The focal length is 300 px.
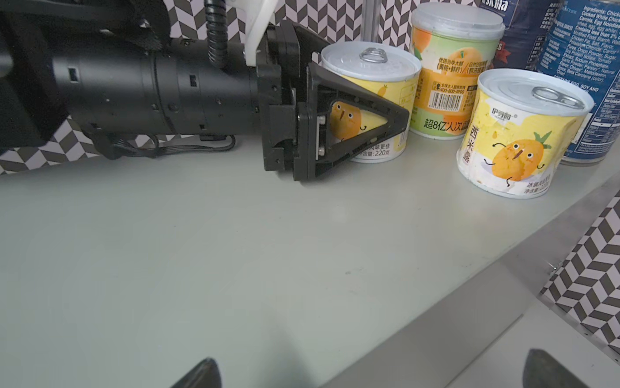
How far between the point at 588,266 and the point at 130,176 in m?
0.67

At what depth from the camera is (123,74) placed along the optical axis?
0.19m

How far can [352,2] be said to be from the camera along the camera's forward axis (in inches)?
28.01

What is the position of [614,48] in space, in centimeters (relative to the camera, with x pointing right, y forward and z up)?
(20.9, 17.3, 9.7)

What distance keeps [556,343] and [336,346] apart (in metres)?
0.55

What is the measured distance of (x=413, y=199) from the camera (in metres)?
0.20

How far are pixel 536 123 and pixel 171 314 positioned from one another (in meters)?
0.23

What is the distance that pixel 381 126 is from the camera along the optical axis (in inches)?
8.35

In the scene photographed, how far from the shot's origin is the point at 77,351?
13.8 cm

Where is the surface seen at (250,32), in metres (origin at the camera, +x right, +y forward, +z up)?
(-0.032, 0.187, 0.088)

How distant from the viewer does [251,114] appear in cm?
21.0

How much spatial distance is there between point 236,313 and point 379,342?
2.68 inches

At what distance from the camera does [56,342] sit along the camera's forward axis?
0.14 metres

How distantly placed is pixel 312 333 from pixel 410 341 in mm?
59

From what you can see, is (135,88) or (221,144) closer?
(135,88)

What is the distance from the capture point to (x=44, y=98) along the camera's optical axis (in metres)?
0.20

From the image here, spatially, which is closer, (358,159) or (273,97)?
(273,97)

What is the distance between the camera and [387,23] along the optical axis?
70.8cm

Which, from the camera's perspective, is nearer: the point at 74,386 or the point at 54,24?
the point at 74,386

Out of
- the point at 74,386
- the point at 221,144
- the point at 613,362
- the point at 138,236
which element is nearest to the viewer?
the point at 74,386

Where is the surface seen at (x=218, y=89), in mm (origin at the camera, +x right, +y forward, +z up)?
(-54, 200, 60)

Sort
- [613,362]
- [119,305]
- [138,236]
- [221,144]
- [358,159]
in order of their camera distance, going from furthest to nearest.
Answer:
[613,362], [221,144], [358,159], [138,236], [119,305]

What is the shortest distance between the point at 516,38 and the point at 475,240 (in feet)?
0.66
